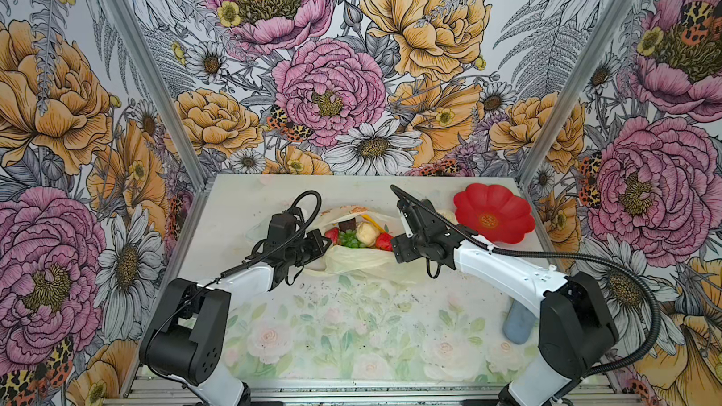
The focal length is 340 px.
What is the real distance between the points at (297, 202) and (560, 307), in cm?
58.5
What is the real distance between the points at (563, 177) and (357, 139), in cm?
66.3
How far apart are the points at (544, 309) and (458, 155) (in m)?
0.82
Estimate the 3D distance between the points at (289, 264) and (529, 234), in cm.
75.3
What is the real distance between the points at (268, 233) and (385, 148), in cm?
59.7
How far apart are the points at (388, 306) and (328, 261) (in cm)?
20.6
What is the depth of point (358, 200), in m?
1.18
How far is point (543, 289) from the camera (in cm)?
48.5
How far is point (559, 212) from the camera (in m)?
1.09
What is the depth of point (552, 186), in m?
1.12
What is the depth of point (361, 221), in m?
1.05
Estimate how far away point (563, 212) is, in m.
1.06
